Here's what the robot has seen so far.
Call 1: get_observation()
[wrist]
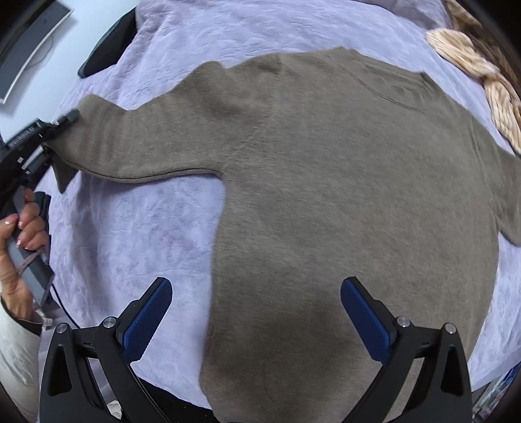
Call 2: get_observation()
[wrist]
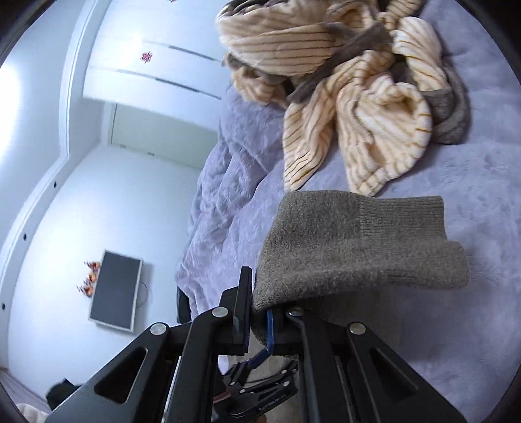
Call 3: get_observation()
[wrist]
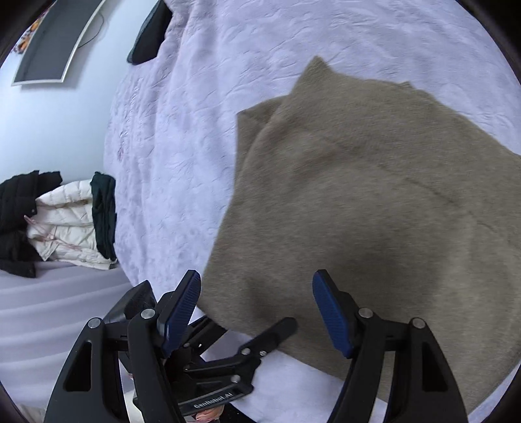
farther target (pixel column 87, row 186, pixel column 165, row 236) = pixel column 87, row 186
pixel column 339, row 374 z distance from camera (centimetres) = 15
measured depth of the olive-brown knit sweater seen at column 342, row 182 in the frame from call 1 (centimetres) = 18
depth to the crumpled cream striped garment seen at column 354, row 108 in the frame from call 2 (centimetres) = 29
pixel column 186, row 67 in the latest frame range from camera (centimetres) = 24
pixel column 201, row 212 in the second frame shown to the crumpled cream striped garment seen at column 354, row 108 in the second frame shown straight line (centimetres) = 98
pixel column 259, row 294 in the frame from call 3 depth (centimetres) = 18
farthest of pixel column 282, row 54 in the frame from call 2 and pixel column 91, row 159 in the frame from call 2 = pixel column 91, row 159 in the frame from call 2
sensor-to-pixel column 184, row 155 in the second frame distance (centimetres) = 273
